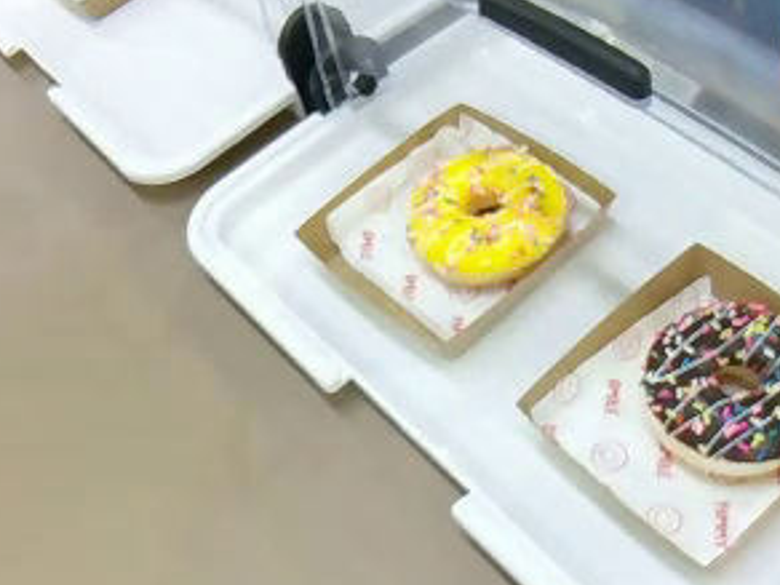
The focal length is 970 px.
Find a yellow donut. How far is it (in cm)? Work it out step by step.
Pixel: (490, 215)
Edges: (428, 260), (551, 171)
Size in the image = sqrt((551 - 428)^2 + (260 - 171)^2) = 152 px
Actual size ≈ 9.0 cm
Distance from the camera = focal length * actual size / size in the image = 970 * 9.0 / 152 = 57.4 cm
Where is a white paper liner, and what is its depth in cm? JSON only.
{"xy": [597, 412], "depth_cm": 49.9}
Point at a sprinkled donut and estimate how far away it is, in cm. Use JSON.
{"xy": [733, 380], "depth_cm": 46.9}
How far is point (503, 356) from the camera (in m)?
0.527
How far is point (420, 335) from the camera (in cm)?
53.7
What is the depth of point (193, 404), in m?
0.554
